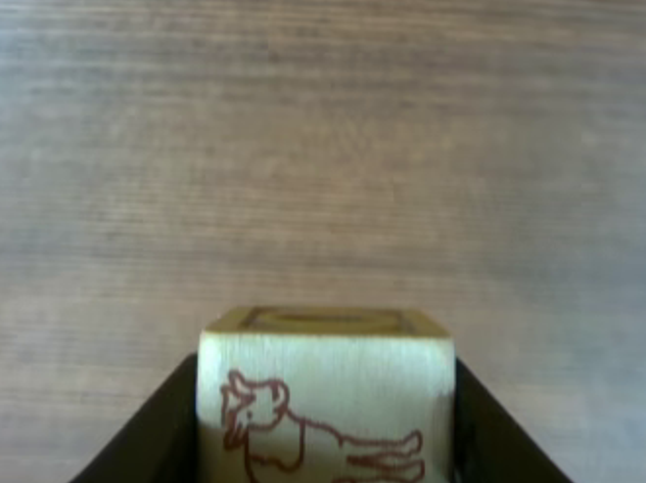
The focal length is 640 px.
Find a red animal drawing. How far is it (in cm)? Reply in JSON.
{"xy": [312, 464], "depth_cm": 7.8}
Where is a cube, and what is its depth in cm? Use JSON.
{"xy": [323, 380], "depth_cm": 7.8}
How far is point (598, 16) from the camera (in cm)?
17.8
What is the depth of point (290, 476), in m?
0.08
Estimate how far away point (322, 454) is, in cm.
7.8
